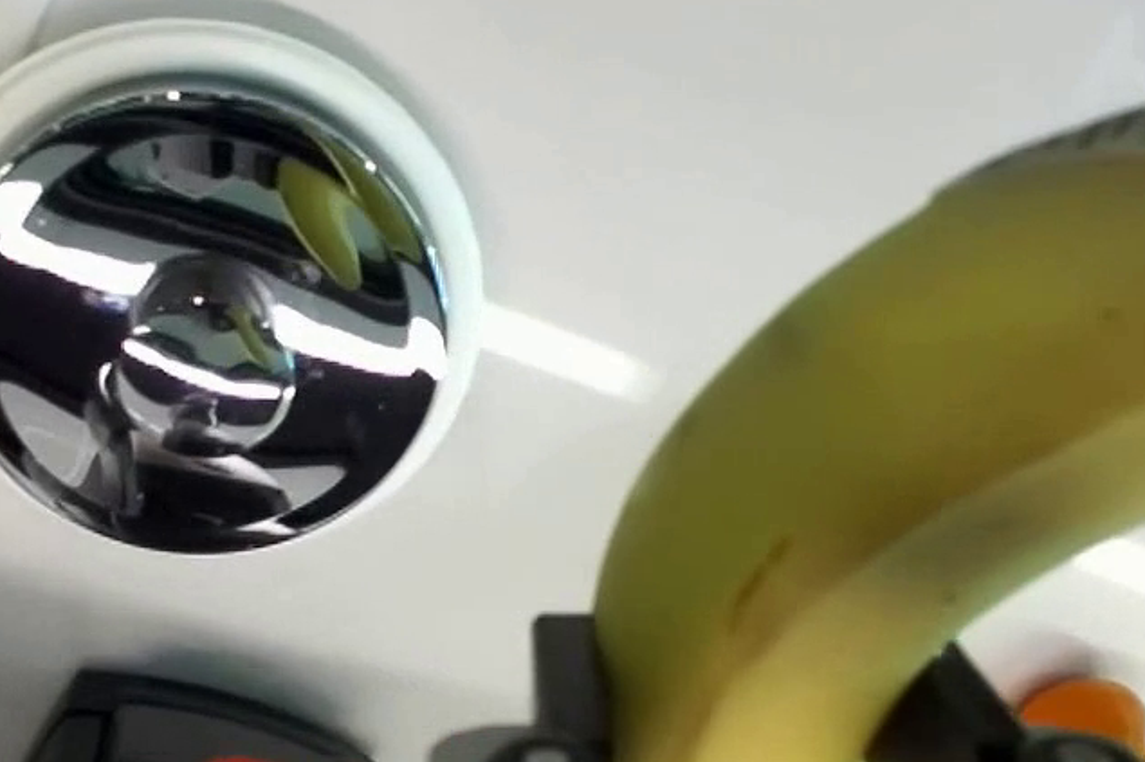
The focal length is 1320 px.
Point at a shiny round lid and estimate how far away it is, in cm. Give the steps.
Location: (195, 294)
Opposite edges: (180, 85), (207, 551)
Size in the image = √((207 − 180)² + (551 − 85)²) = 467 px
True size ≈ 12.3 cm
Distance = focal length × true size ÷ size in the image = 1320 × 12.3 ÷ 467 = 34.8 cm
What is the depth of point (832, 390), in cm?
12.4
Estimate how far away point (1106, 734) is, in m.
0.484
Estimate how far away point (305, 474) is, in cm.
36.6
